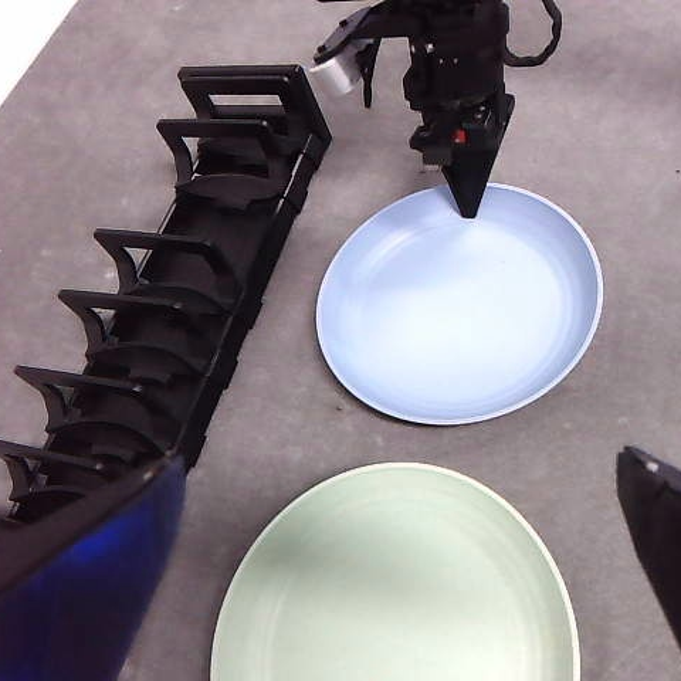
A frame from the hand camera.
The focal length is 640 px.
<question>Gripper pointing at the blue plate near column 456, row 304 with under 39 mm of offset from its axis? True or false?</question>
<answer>False.</answer>
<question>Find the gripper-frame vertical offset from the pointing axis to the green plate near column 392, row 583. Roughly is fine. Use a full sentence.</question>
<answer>To bring the jaws onto the green plate near column 392, row 583 vertically in the wrist view, the gripper should travel 195 mm down.</answer>
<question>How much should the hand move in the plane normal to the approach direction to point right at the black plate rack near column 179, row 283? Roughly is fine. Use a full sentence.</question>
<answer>To center the black plate rack near column 179, row 283 on the tool axis, the gripper moves 177 mm to the left and 64 mm down.</answer>
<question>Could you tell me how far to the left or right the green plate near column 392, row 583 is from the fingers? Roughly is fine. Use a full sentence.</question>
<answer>To be in line with the green plate near column 392, row 583, the fingertips should slide 6 mm to the left.</answer>
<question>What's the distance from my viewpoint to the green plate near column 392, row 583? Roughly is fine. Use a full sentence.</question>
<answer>From the lens, the green plate near column 392, row 583 is about 380 mm away.</answer>
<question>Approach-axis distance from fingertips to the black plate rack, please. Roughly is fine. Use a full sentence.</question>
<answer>The approach depth from the fingertips to the black plate rack is about 382 mm.</answer>
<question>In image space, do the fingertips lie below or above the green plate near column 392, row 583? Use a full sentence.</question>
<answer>The fingertips appear above the green plate near column 392, row 583 in the photo.</answer>
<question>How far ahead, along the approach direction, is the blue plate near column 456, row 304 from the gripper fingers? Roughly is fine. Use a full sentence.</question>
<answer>The blue plate near column 456, row 304 lies ahead of the gripper tips, along the gripper axis, by 331 mm.</answer>
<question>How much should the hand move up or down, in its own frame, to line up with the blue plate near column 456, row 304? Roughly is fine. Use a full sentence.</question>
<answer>The TCP, moving up or down in the tool frame to center on the blue plate near column 456, row 304, needs to go 66 mm down.</answer>
